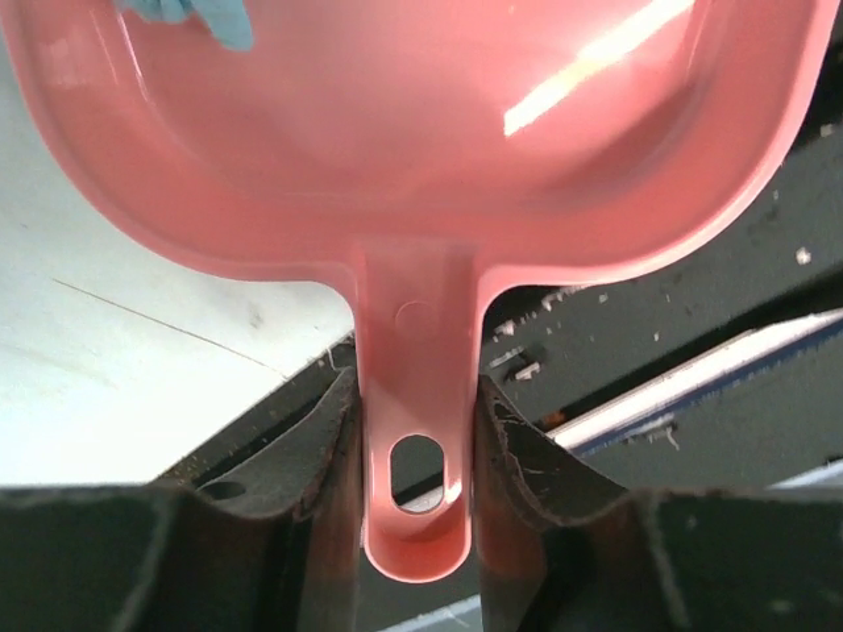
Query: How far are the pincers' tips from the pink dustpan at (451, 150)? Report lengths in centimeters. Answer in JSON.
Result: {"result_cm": 6.0}
